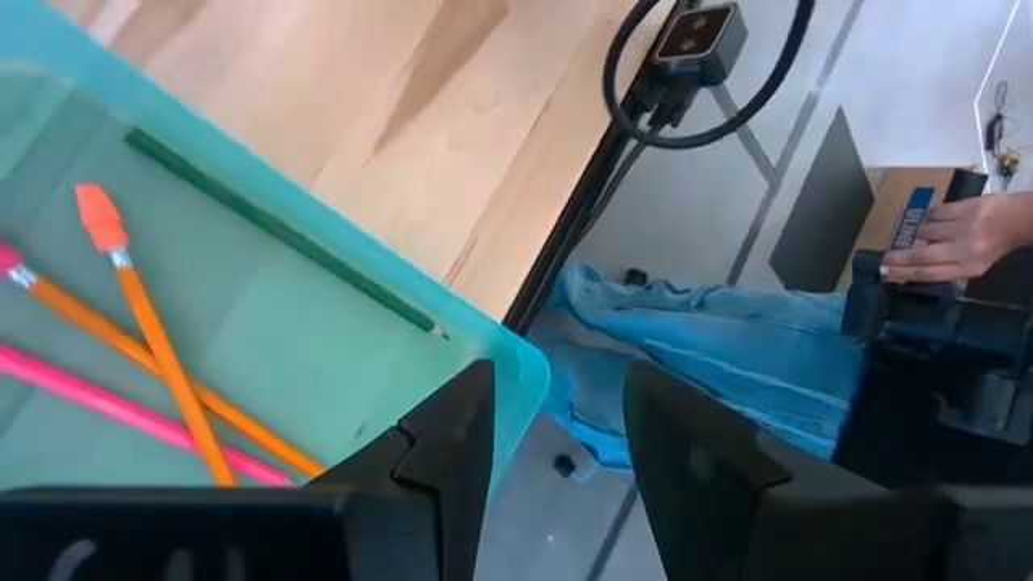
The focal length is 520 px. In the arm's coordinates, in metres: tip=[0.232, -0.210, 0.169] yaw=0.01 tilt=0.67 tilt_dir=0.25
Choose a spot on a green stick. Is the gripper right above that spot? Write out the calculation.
Green stick: at (276, 228)
Going straight down, the gripper lands at: (308, 276)
Error right in the picture ≈ -0.013 m
Error up in the picture ≈ 0.024 m
Picture right, in the arm's axes = (cos(yaw), sin(yaw)) = (cos(0.01), sin(0.01)) = (1.000, 0.010)
Picture up, in the arm's axes = (-sin(yaw), cos(yaw)) = (-0.010, 1.000)
Move = error right · picture right + error up · picture up = -0.013 · (1.000, 0.010) + 0.024 · (-0.010, 1.000) = (-0.013, 0.024) m
Target = tip + move = (0.232, -0.210) + (-0.013, 0.024) = (0.219, -0.186) m
Length of the move = √((-0.013)² + 0.024²) = 0.027 m
Lined up (within 0.02 m)? 0.027 ≥ 0.02, so no
